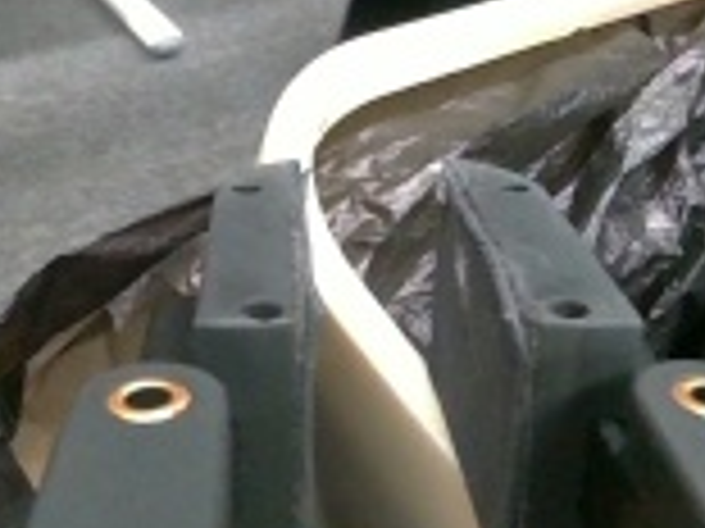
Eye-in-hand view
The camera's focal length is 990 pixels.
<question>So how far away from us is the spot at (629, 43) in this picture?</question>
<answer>I'd estimate 19.9 centimetres.</answer>
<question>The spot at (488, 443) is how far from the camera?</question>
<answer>The spot at (488, 443) sits about 8.7 centimetres away.</answer>
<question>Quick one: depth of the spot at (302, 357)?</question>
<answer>Roughly 8.0 centimetres.</answer>
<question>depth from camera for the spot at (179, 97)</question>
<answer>Around 161.2 centimetres.</answer>
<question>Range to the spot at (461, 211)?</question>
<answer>That's 9.8 centimetres.</answer>
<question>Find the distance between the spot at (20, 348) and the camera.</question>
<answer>I'd estimate 15.2 centimetres.</answer>
